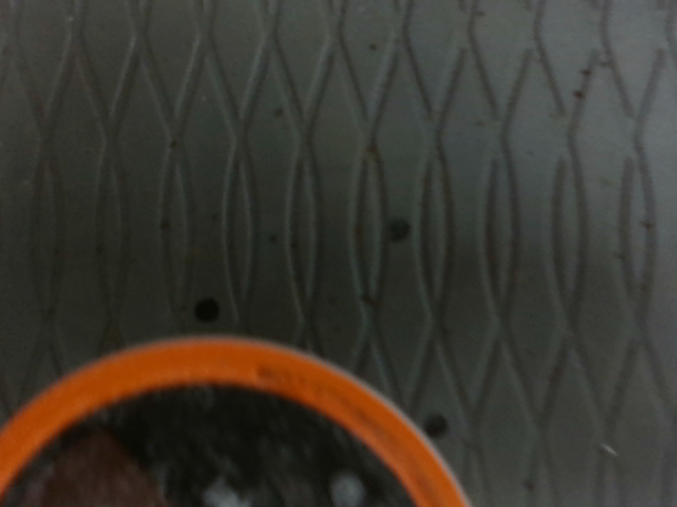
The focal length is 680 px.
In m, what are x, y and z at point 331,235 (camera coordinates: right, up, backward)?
(-0.001, 0.003, -0.105)

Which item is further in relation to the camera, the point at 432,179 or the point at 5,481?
the point at 432,179

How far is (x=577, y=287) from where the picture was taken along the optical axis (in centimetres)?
10.4

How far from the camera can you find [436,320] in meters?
0.105

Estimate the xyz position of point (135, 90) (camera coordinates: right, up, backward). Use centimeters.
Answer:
(-3.1, 2.5, -10.6)

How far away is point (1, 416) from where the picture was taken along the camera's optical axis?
10.6cm

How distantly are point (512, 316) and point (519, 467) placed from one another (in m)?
0.023

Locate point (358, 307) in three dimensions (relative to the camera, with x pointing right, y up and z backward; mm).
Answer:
(3, -8, -105)

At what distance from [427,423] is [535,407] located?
1.6cm

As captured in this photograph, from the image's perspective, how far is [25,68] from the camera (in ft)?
0.349

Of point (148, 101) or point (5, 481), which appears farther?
point (148, 101)

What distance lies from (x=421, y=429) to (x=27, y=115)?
7.7cm

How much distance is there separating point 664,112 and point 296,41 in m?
0.057

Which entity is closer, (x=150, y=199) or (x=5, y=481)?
(x=5, y=481)

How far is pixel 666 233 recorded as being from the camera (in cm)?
10.4

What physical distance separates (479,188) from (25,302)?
72 millimetres

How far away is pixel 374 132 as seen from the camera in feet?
0.346

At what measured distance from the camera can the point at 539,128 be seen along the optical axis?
0.105 m

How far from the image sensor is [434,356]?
10.5 cm

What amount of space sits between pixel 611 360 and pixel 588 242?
0.018 meters

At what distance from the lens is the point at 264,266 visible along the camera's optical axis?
105mm
